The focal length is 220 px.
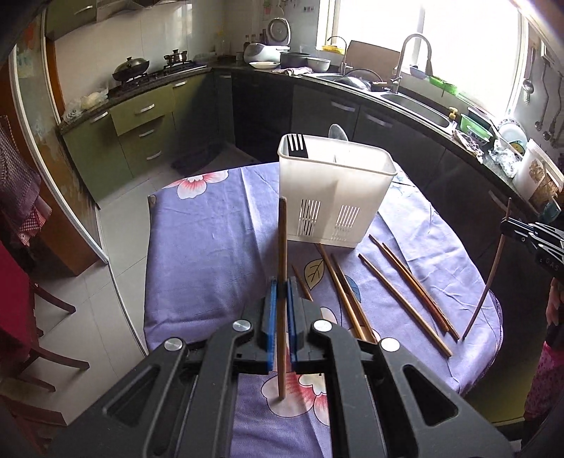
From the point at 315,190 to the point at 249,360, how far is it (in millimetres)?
222

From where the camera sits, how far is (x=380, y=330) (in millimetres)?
259

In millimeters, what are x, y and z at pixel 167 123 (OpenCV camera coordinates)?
(-873, -840, 1378)

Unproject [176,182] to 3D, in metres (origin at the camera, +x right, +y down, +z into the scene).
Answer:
(-0.235, -0.109, 0.444)

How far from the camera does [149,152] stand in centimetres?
143.5

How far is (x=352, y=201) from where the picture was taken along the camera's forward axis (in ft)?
0.868

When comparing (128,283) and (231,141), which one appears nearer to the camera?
(128,283)

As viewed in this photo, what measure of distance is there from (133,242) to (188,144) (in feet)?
3.173

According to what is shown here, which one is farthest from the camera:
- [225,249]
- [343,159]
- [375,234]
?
[375,234]

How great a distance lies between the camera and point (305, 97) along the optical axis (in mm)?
959

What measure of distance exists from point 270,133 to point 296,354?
4.731 feet

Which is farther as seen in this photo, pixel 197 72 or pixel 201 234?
pixel 197 72

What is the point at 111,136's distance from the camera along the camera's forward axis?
1.083 m

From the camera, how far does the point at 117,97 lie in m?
0.963

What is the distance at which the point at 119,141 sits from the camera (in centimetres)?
116.2

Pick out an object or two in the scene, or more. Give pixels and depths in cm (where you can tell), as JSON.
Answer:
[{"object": "purple flowered cloth", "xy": [208, 247], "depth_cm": 33.9}, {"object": "thin dark chopstick", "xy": [488, 282]}, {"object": "white slotted plastic utensil holder", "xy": [335, 190], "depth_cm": 25.5}, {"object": "black fork", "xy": [296, 146], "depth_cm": 27.5}, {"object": "pale spoon", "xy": [337, 132], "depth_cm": 25.7}]

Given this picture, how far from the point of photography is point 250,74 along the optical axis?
3.614 ft

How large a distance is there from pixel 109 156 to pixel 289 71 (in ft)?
4.495
